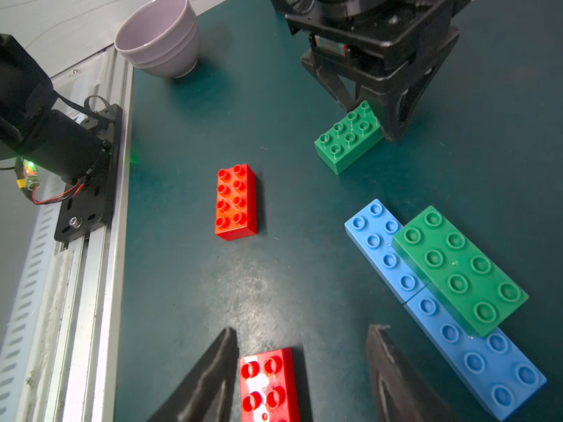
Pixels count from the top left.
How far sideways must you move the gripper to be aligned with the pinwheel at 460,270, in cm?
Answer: right by 10
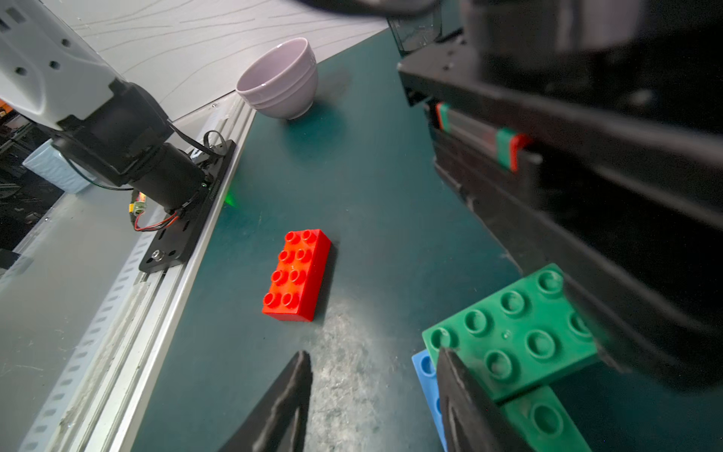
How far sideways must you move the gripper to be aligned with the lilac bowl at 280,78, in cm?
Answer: left by 11
